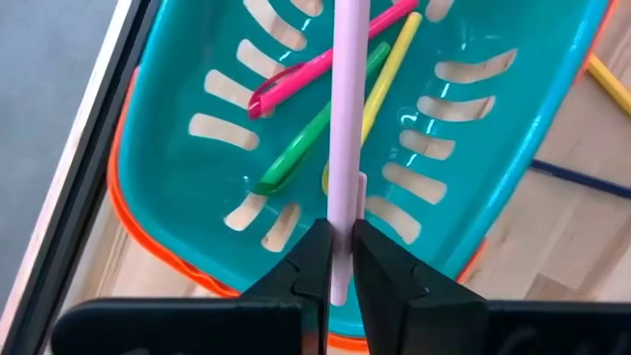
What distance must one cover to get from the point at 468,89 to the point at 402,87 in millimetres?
44

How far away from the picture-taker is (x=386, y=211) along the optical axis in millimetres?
223

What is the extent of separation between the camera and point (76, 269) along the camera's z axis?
24.2 centimetres

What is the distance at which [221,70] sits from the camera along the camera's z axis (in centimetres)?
18.4

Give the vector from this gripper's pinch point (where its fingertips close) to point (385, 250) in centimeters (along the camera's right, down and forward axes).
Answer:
(0.7, -0.2, -3.0)

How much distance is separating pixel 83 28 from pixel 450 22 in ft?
4.094

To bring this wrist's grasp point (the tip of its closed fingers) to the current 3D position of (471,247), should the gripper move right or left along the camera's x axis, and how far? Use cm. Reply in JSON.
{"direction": "right", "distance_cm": 5.2}

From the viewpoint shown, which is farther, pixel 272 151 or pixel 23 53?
pixel 23 53

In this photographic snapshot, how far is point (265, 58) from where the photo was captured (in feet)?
0.697

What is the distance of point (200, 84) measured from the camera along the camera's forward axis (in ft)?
0.564

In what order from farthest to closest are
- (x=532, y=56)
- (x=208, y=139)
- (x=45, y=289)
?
1. (x=45, y=289)
2. (x=208, y=139)
3. (x=532, y=56)

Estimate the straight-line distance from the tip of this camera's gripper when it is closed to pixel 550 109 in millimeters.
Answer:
91

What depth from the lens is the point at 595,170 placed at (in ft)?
0.696

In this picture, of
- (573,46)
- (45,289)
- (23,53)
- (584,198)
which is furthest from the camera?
(23,53)

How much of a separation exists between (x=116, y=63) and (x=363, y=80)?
21.2cm

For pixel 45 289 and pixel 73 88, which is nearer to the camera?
pixel 45 289

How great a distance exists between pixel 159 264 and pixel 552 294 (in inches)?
11.28

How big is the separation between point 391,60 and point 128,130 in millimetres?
160

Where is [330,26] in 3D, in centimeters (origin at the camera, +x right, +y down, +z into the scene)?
(0.9, -10.5, 21.6)

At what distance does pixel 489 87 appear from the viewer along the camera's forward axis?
0.687 ft

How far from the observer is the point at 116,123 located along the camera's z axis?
0.762 feet

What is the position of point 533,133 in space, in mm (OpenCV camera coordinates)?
(82, -18, 121)

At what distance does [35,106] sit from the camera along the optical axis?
42.70 inches

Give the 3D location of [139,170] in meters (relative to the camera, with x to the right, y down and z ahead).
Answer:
(-0.082, -0.005, 0.146)

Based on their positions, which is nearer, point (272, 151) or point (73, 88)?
point (272, 151)

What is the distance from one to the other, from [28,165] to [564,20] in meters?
1.487

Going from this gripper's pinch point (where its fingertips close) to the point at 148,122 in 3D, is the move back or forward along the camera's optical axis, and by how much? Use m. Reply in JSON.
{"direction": "forward", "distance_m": 0.035}
